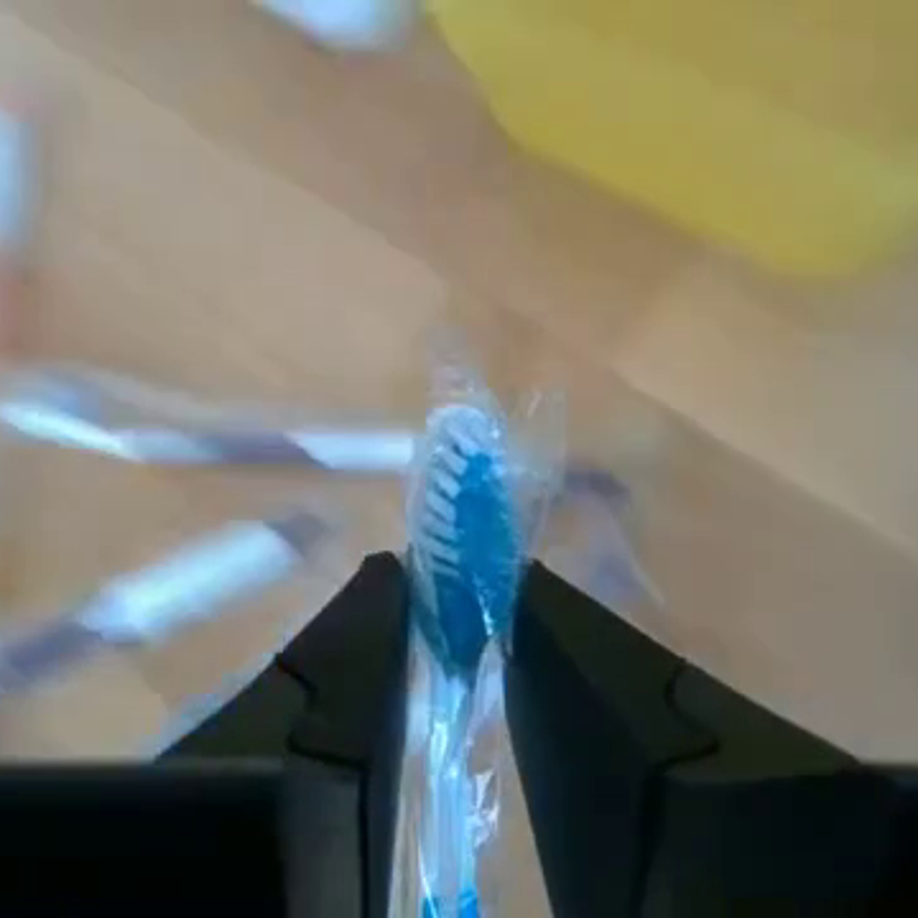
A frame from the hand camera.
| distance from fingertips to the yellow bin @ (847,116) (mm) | 177 |
